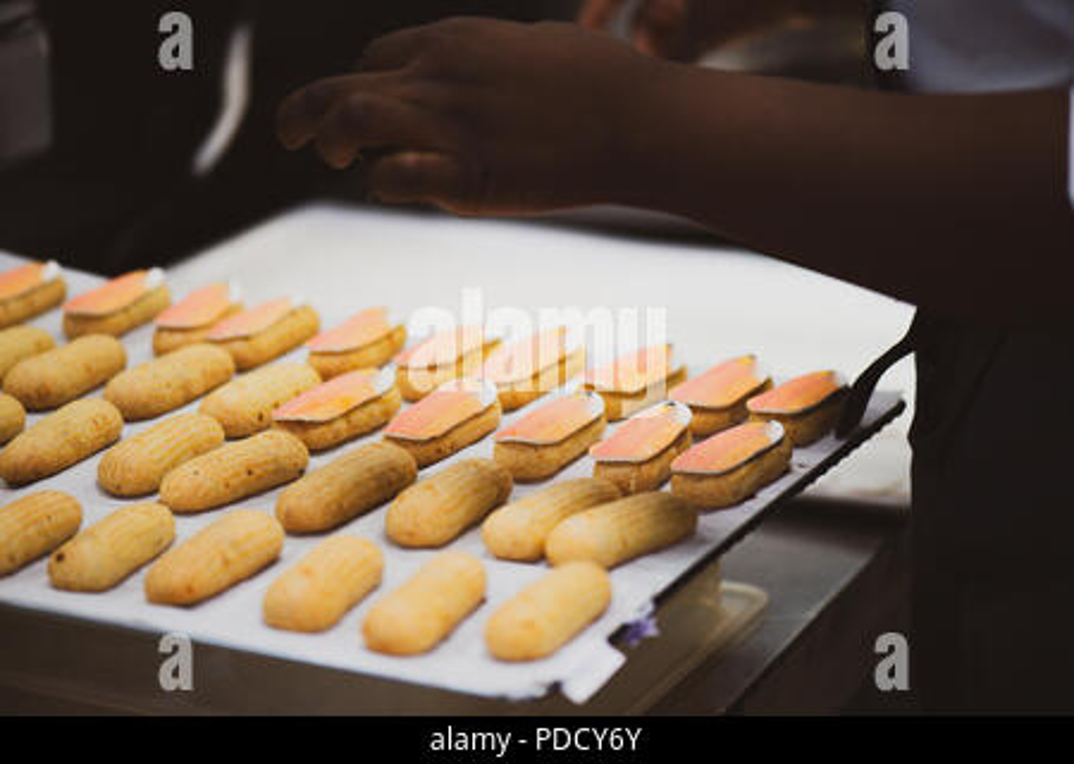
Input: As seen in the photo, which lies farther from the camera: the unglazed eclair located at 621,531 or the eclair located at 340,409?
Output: The eclair.
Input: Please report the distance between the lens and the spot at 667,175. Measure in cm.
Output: 86.3 cm.
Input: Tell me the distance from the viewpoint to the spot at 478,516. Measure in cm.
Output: 105.7 cm.
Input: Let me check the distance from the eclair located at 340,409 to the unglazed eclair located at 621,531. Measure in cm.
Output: 22.3 cm.
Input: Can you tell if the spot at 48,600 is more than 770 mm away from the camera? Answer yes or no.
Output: Yes.
